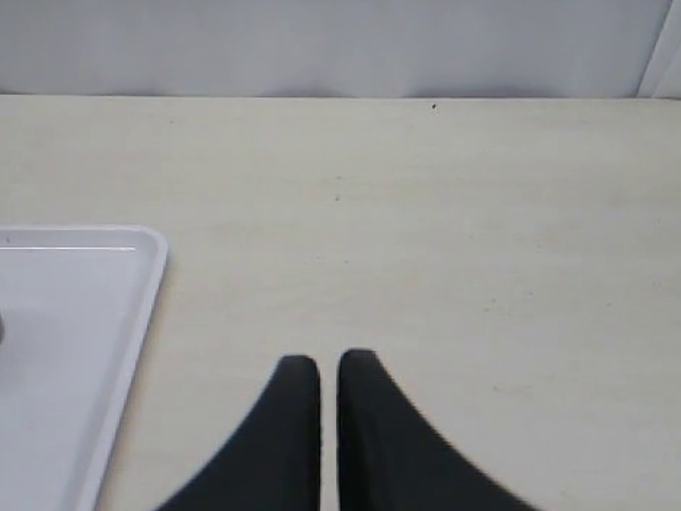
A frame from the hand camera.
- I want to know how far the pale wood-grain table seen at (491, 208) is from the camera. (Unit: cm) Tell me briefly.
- Roughly 54.0 centimetres.
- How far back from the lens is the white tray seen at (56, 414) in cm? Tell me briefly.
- Approximately 35.7 centimetres.
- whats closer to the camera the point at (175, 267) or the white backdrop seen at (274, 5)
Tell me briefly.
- The point at (175, 267), by the look of it.
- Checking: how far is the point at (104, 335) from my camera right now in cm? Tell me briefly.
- Approximately 40.5 centimetres.
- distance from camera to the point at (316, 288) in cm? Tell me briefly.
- It's 45.1 centimetres away.
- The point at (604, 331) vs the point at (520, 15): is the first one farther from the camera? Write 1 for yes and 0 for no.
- 0
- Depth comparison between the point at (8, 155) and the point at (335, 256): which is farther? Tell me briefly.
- My answer is the point at (8, 155).
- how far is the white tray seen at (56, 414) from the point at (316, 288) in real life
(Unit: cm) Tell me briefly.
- That's roughly 16.9 centimetres.
